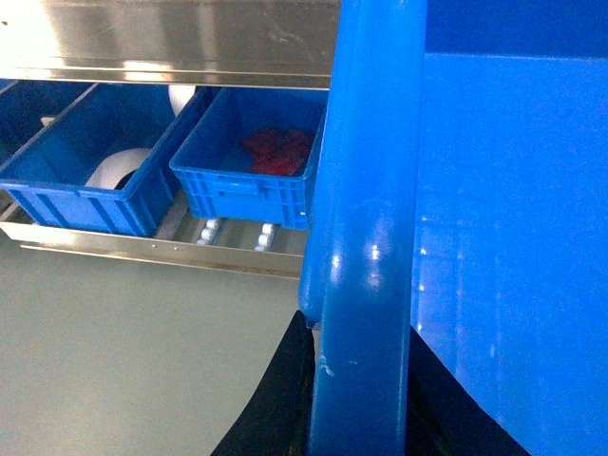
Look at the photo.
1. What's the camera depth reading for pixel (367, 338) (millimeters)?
65 millimeters.
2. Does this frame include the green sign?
No.
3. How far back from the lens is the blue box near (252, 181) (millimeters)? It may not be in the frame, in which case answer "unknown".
796 millimeters.
